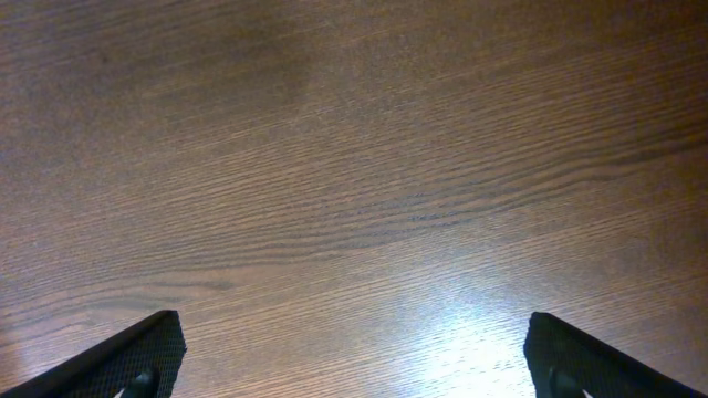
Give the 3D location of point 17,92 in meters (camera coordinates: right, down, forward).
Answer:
(-0.217, -0.068, 0.231)

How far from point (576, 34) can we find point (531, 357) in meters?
0.23

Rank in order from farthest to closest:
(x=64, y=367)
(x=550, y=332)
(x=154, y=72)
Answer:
(x=154, y=72) > (x=550, y=332) > (x=64, y=367)

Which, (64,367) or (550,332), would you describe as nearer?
(64,367)

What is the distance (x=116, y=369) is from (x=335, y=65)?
207 millimetres

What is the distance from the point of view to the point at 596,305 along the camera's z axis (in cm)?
24.8

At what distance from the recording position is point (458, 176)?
24.0cm

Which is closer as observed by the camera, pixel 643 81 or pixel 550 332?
pixel 550 332

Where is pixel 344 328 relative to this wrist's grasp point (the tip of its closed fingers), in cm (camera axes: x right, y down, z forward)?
(-0.4, 5.5, 15.0)

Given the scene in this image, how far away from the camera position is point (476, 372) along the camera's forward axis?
248 mm

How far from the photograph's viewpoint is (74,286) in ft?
0.79

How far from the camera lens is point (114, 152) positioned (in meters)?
0.23

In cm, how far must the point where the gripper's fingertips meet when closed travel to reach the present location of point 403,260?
15.2

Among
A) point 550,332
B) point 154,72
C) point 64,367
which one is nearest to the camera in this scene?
point 64,367

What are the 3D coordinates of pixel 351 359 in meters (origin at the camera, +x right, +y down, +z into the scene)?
(0.000, 0.111, 0.246)

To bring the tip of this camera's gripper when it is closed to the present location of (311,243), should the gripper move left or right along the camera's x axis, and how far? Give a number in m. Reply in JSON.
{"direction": "left", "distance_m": 0.026}

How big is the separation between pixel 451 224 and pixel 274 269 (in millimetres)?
123

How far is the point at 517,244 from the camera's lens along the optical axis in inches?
9.60

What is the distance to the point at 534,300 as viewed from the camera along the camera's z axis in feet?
0.81

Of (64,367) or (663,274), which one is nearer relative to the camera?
(64,367)

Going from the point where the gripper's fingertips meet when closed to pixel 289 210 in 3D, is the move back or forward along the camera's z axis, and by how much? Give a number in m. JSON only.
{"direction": "forward", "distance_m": 0.145}

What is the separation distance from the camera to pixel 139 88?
233mm

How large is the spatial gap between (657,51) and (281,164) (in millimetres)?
263

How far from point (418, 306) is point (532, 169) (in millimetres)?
121

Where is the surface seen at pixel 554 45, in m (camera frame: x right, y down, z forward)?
(0.136, -0.101, 0.237)

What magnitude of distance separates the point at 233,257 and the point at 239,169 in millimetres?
59

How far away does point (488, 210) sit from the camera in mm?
242
